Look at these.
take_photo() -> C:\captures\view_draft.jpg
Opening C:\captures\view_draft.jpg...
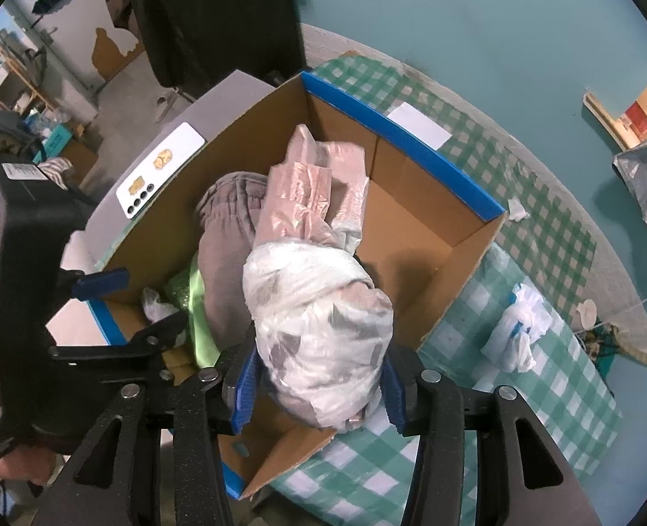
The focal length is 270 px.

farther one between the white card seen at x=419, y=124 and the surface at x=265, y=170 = white card seen at x=419, y=124
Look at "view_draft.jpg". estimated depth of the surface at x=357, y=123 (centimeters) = 22.6
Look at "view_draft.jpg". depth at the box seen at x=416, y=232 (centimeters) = 28.7
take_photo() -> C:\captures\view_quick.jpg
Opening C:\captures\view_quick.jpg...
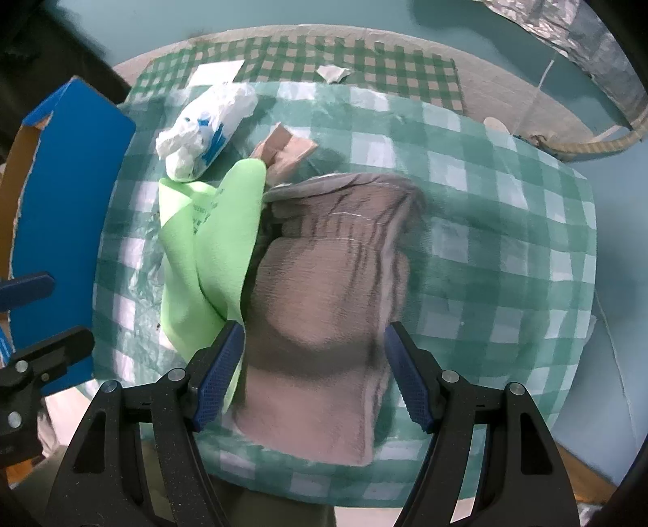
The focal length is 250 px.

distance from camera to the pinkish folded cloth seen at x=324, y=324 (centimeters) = 11.2
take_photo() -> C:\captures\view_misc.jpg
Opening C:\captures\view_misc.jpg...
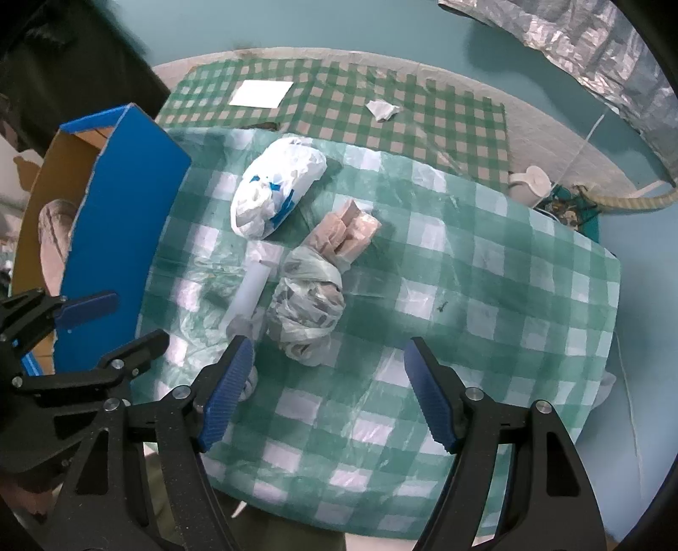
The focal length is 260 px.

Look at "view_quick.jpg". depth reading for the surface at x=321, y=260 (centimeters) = 11.3
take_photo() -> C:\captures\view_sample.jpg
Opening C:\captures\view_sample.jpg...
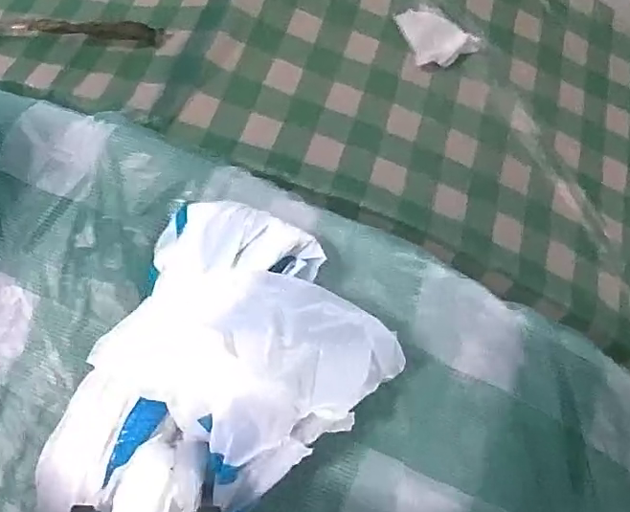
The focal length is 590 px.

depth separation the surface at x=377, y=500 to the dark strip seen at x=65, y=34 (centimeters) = 42.1
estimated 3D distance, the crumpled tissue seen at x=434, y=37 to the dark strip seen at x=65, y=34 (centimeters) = 38.3
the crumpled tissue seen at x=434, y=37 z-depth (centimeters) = 58.1
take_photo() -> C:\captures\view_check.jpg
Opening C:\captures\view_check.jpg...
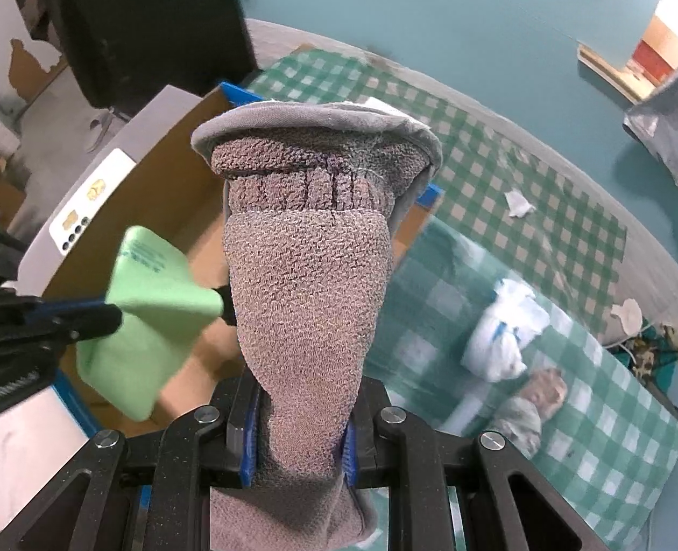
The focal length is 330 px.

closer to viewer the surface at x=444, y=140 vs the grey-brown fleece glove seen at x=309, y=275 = grey-brown fleece glove seen at x=309, y=275
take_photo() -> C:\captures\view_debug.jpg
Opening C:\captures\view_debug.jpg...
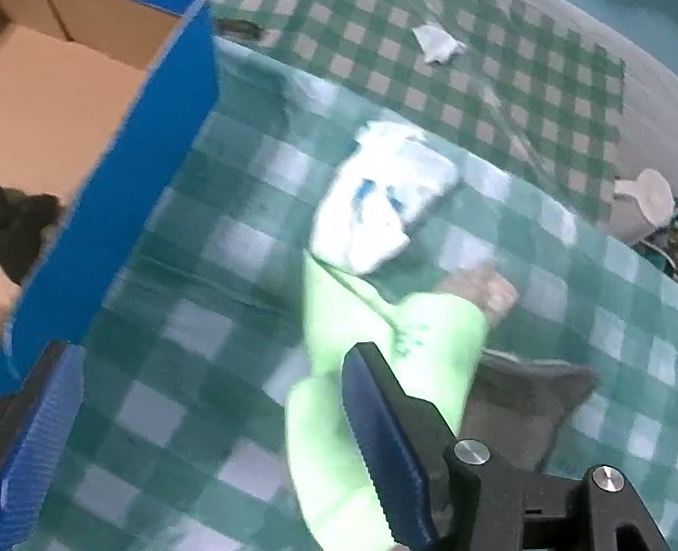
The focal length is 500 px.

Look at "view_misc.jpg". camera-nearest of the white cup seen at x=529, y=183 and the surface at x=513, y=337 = surface at x=513, y=337
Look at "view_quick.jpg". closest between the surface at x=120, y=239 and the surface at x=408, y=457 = surface at x=408, y=457
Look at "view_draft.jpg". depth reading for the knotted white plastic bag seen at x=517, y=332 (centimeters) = 22.3
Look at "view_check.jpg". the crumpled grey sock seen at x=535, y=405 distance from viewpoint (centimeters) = 24.5
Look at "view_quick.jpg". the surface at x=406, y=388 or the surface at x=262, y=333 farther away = surface at x=262, y=333
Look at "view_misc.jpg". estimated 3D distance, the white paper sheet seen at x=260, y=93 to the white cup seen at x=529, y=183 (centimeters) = 91.2
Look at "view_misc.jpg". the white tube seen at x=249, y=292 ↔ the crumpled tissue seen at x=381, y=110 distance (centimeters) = 61.6
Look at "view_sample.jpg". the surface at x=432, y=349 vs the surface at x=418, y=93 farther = surface at x=418, y=93
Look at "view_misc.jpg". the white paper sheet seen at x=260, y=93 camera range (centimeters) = 64.9
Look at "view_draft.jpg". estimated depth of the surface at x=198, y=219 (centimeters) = 24.2
